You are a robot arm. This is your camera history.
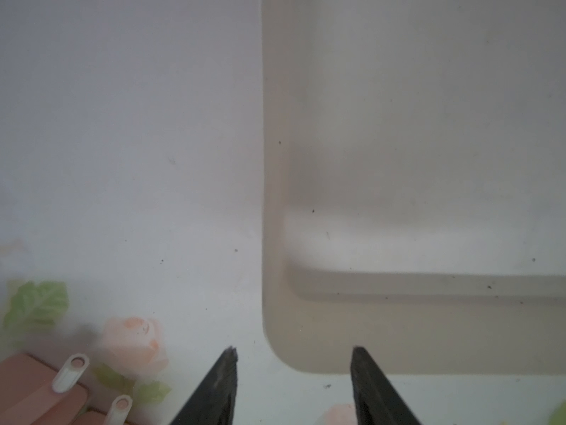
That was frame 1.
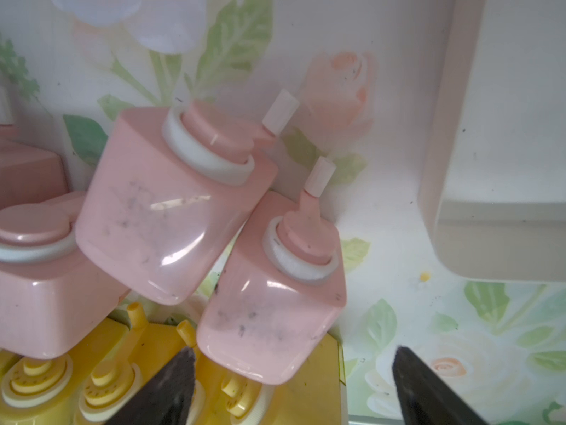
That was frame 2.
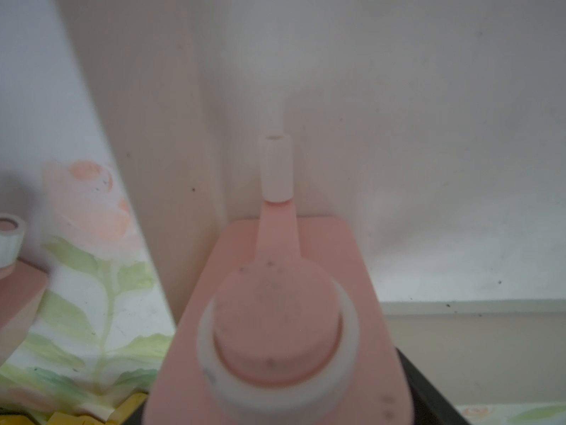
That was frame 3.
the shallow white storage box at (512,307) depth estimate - 13.5 cm
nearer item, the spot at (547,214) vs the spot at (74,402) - the spot at (547,214)
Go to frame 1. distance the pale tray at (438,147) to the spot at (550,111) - 5.7 cm
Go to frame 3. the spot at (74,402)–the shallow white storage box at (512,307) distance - 32.4 cm
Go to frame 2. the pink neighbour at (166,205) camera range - 8.5 cm
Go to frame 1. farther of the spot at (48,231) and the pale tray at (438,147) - the spot at (48,231)
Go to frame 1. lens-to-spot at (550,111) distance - 11.8 cm
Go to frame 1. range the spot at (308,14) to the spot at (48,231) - 18.0 cm
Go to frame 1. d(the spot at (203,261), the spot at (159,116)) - 7.7 cm
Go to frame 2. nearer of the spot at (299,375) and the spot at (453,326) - the spot at (299,375)
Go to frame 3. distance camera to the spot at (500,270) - 12.0 cm
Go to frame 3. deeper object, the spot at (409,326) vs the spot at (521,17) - the spot at (409,326)
